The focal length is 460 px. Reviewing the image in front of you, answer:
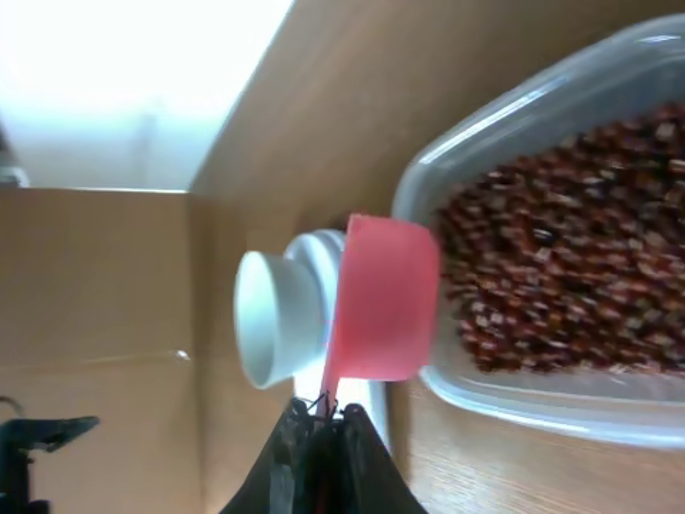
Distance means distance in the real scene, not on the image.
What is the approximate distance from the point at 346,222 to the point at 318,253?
5.4cm

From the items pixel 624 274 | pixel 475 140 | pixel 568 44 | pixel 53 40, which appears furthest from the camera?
pixel 53 40

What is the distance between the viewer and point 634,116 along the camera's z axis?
0.542 feet

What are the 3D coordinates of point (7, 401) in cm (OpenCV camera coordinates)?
(-72.3, 31.3, 97.8)

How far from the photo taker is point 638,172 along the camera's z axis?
0.541 feet

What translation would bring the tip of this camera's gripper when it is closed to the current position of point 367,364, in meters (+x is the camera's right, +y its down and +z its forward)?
(0.008, -0.009, 0.016)

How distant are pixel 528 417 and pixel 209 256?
0.884 m

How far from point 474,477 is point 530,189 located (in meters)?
0.192

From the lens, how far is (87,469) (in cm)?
102.2

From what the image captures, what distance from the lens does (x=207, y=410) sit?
3.298 feet

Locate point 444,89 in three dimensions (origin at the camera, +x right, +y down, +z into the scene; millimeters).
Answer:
(69, -114, 316)

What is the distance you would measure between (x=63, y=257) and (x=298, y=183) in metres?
0.798

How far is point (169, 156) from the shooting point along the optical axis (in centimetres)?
96.9

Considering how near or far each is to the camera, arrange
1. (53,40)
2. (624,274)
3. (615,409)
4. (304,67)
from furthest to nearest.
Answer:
(53,40), (304,67), (624,274), (615,409)

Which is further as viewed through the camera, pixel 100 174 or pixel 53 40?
pixel 100 174

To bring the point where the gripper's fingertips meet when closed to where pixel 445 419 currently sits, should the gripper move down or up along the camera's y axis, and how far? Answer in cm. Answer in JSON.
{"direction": "down", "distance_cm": 7.6}

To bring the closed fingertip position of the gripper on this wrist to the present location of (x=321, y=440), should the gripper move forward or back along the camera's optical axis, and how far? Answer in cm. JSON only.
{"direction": "back", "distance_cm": 1.7}

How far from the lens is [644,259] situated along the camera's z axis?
16.2cm

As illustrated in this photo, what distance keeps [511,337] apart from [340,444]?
0.143 metres

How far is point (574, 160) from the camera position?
0.606 feet

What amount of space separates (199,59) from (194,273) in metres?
0.597

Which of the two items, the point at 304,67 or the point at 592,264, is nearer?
the point at 592,264

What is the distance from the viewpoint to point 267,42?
0.626 meters

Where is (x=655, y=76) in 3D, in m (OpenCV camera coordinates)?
(0.095, -0.055, 0.141)

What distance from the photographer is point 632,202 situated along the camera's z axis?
16.6cm

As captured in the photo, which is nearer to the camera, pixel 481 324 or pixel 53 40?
pixel 481 324

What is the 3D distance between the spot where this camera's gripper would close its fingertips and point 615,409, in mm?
96
